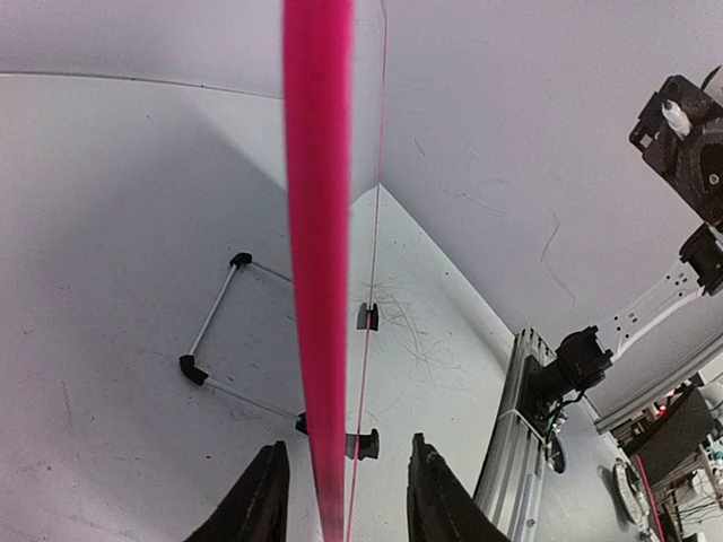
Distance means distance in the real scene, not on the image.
<question>dist pixel (183,288) to pixel (180,244)? A rough figure will do.</question>
<answer>Around 51mm.</answer>
<question>depth from camera for pixel (252,366)
A rough figure will do.</question>
<answer>Around 304mm.</answer>
<question>Could you estimate how far pixel (656,472) is from the camera? A rough figure will do.</question>
<answer>Around 951mm.</answer>
<question>Camera-to-pixel (180,244) range? A rough figure will do.</question>
<answer>Around 338mm.</answer>
<question>Length of the straight line joining pixel (636,413) and pixel (252,366)? A rough figure will do.</question>
<answer>Around 823mm.</answer>
<question>Is pixel (183,288) nearer to the camera than pixel (636,413), or the other way round?</question>
<answer>Pixel (183,288).</answer>
